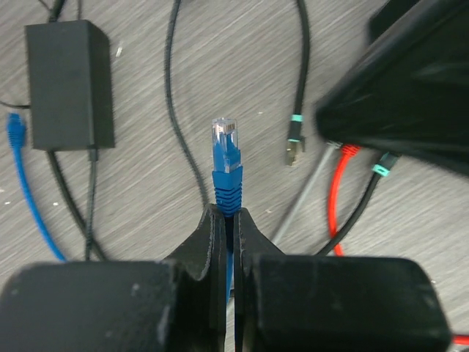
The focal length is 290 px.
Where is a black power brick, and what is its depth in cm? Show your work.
Position in the image: (69, 83)
Edge pixels: (66, 21), (74, 149)
Apparent span = √((74 − 66)² + (149 − 21)²) = 128 px
Physical span ≈ 10.5 cm
Depth = focal length × physical span / apparent span = 290 × 10.5 / 128 = 23.8 cm
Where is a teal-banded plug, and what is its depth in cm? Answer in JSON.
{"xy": [294, 144], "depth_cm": 23.2}
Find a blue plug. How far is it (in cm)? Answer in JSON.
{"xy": [226, 153], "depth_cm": 12.0}
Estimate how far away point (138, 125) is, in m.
0.27
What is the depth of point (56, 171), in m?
0.28
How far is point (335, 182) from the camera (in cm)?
22.9
